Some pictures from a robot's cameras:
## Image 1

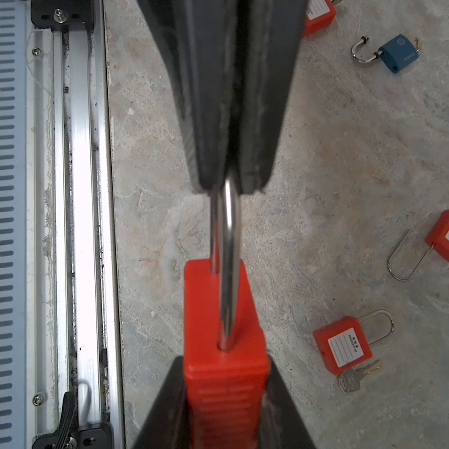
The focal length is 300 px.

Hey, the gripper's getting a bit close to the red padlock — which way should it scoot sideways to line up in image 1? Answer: right
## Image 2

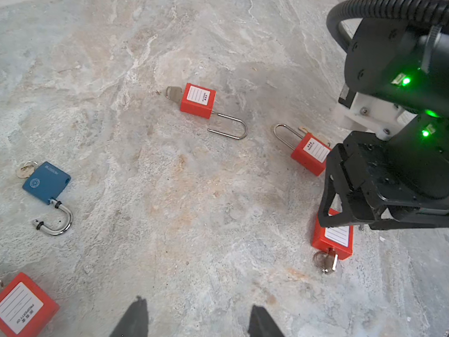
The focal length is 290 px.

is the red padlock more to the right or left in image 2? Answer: right
